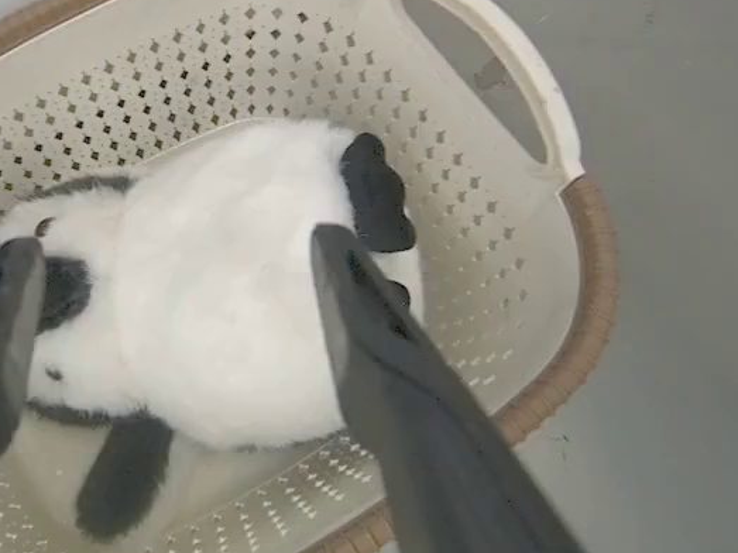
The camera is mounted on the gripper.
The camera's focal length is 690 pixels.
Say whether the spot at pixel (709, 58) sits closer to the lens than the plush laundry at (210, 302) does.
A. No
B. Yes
A. No
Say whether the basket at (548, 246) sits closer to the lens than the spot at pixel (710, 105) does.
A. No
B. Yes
B. Yes
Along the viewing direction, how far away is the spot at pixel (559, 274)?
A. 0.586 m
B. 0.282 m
B. 0.282 m
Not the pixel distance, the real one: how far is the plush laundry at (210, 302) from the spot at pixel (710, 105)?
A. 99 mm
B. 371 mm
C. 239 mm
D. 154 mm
B. 371 mm
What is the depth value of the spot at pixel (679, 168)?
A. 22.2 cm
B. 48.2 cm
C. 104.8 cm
B. 48.2 cm
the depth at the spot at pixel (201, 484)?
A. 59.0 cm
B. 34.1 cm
B. 34.1 cm
